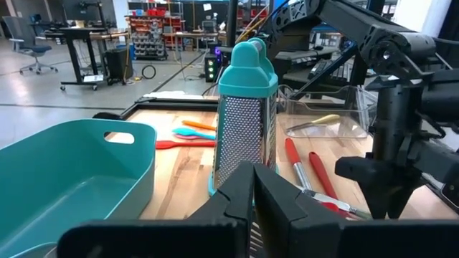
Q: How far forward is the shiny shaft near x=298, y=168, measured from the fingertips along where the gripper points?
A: 31.1 cm
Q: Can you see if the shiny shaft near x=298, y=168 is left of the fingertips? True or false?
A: false
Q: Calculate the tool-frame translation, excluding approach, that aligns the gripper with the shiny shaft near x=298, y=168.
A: right by 12.2 cm and down by 17.1 cm
